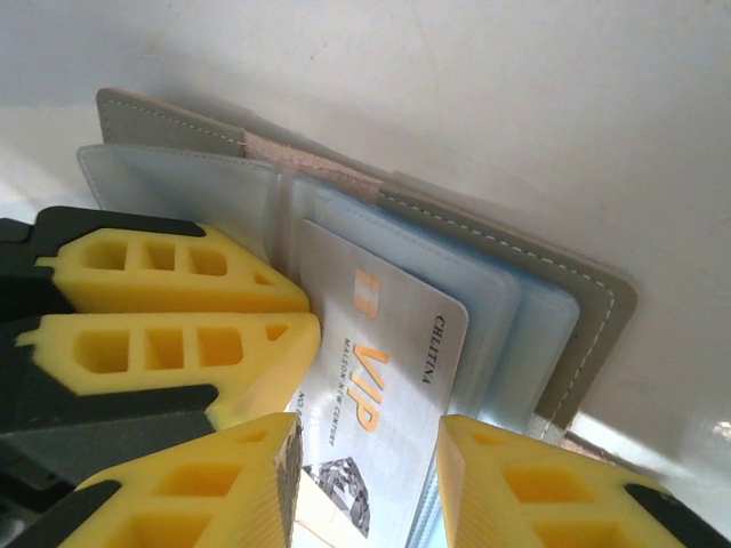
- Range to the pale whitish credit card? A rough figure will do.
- About 0.12 m.
